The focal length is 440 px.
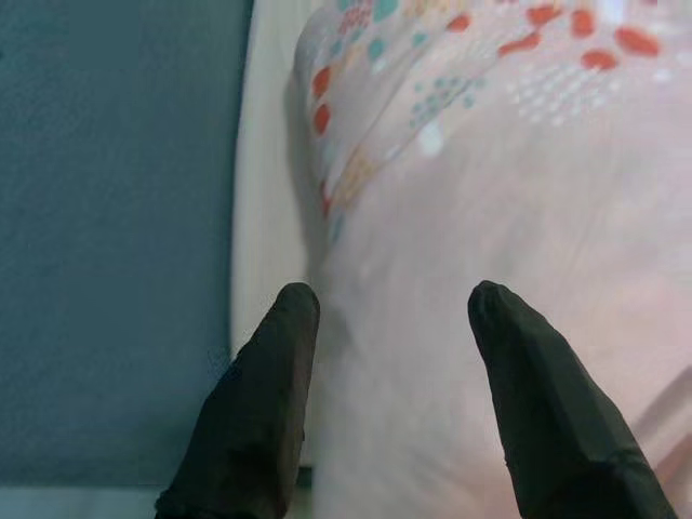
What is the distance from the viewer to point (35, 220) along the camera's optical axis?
0.272m

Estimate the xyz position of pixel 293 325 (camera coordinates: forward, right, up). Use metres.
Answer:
(0.085, -0.011, -0.013)

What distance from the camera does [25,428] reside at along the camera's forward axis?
0.258 meters

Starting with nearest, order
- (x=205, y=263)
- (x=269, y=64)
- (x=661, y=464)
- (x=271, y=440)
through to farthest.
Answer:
(x=271, y=440), (x=661, y=464), (x=205, y=263), (x=269, y=64)

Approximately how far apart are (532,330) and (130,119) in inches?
15.24

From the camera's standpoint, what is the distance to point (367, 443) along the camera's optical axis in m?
0.260

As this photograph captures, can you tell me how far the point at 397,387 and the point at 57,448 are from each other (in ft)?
0.727

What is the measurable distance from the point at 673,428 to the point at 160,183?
1.323 ft

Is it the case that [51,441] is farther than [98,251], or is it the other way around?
[98,251]

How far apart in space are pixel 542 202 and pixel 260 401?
0.731 ft

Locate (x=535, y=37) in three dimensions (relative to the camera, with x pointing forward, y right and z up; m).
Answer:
(0.306, 0.131, 0.155)

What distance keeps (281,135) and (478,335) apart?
49.8 centimetres

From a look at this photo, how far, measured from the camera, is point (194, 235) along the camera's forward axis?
0.450 metres

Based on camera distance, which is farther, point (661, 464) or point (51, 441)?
point (51, 441)

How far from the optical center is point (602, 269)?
0.719ft

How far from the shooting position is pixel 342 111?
0.380m

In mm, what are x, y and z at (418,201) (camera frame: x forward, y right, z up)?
(289, 46, 37)

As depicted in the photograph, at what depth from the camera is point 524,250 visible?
0.238 m

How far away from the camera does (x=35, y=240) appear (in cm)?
27.0

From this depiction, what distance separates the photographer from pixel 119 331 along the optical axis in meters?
0.330

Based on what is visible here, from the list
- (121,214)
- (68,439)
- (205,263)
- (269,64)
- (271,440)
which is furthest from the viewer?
(269,64)

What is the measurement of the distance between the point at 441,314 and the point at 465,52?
0.203m

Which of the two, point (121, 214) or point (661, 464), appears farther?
point (121, 214)
